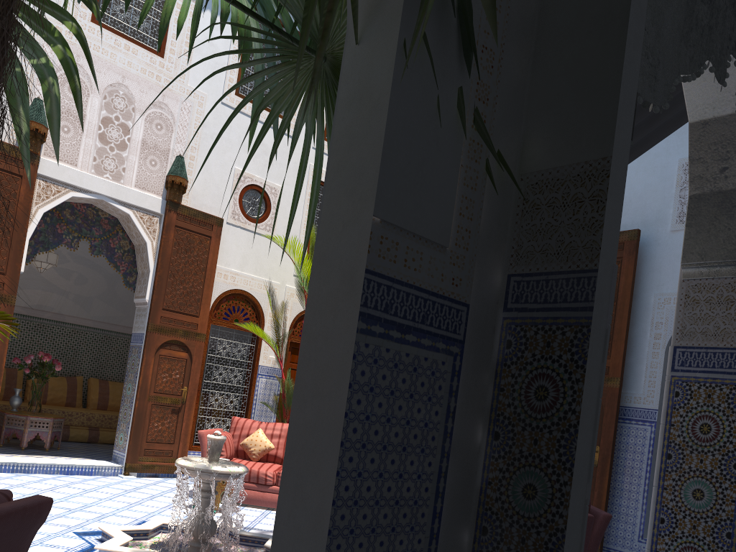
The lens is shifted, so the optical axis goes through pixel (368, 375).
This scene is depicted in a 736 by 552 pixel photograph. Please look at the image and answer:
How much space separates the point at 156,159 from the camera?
567 cm

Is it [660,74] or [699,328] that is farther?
[699,328]

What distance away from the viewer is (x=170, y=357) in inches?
229

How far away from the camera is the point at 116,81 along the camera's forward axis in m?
5.39

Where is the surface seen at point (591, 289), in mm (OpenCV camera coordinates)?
(500, -193, 1412)

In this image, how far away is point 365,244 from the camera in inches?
41.7

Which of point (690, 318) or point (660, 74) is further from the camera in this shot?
point (690, 318)

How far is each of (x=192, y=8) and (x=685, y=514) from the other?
5.96 metres

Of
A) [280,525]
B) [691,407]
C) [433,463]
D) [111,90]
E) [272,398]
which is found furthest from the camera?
[272,398]

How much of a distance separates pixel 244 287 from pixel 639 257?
3668 mm

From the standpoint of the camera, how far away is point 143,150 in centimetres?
559

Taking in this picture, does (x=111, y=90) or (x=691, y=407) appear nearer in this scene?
(x=691, y=407)

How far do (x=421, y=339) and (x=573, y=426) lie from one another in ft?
1.28

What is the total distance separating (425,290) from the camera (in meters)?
1.38

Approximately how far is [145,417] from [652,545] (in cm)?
458

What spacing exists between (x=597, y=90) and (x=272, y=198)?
17.8ft

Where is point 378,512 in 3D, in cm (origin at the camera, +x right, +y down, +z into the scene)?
(2, 29, 132)

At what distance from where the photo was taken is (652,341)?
15.3 feet

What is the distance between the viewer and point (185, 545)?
362 centimetres

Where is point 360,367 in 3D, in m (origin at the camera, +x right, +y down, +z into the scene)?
(-0.02, -0.02, 1.26)

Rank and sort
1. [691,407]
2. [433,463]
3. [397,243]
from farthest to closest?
[691,407] > [433,463] > [397,243]

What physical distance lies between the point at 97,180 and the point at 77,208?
359 mm

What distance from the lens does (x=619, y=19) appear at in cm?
145
